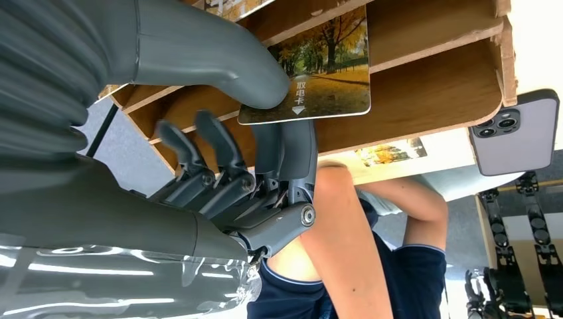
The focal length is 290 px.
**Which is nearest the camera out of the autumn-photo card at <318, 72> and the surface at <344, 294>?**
autumn-photo card at <318, 72>

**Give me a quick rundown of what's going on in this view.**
A dark grey robotic hand is holding a card with an autumn tree scene in front of a wooden rack with divided slots. A person in dark blue clothing is close by, and a phone lies on the light surface to the right. More dark mechanical hardware is visible at the right edge.

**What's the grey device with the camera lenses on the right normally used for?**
It's a smartphone, normally used for calls, messages, photos and apps.

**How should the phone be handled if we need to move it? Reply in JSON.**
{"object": "phone", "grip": "gentle, by the side edges", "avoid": ["pressing on the camera lenses", "squeezing hard", "dropping it"]}

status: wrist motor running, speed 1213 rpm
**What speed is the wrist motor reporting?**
The wrist motor is reporting 1213 rpm.

